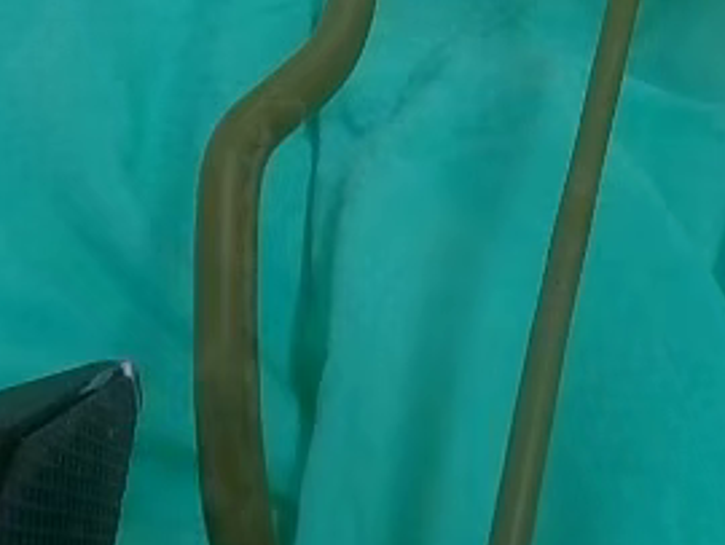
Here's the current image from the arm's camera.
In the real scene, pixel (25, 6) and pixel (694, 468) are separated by 166 millimeters, point to point.
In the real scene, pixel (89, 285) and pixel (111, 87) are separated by 47 millimeters, point to point.
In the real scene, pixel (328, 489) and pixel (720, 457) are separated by 60 millimeters, point to point.
